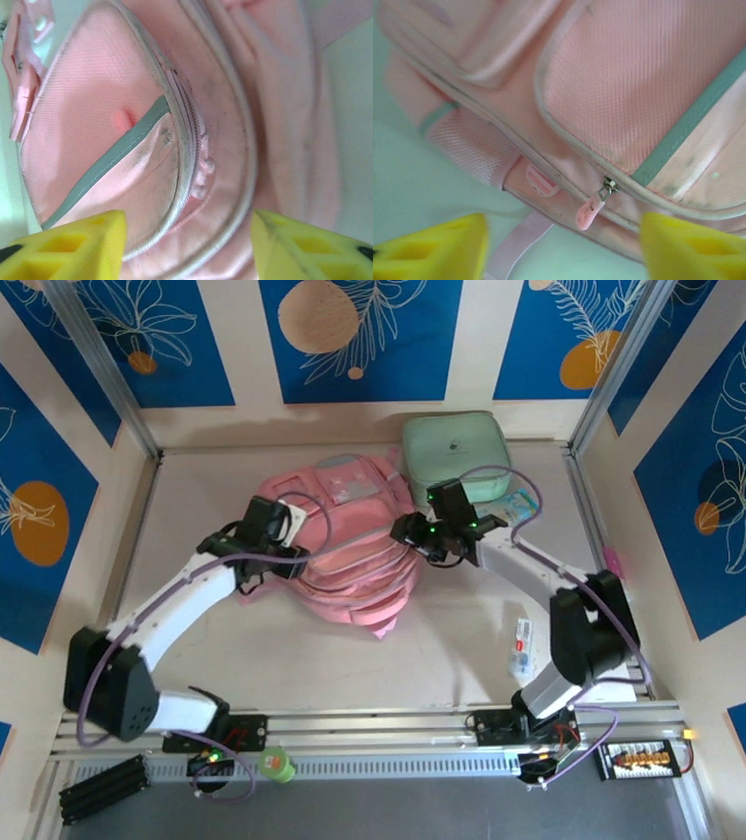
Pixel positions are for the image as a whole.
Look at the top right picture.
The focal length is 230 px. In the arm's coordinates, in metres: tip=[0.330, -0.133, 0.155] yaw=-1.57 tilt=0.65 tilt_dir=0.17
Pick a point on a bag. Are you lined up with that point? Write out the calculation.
Bag: at (629, 87)
Going straight down, the gripper lands at: (576, 206)
Gap right in the picture ≈ 0.035 m
Gap up in the picture ≈ 0.070 m
Picture right, in the arm's axes = (cos(yaw), sin(yaw)) = (cos(-1.57), sin(-1.57)) = (0.001, -1.000)
Picture up, in the arm's axes = (-sin(yaw), cos(yaw)) = (1.000, 0.001)
Move = gap right × picture right + gap up × picture up = 0.035 × (0.001, -1.000) + 0.070 × (1.000, 0.001) = (0.070, -0.035) m
Target = tip + move = (0.330, -0.133) + (0.070, -0.035) = (0.400, -0.168) m
Distance to move = √(0.070² + (-0.035)²) = 0.078 m
Lined up (within 0.02 m)? 0.078 ≥ 0.02, so no
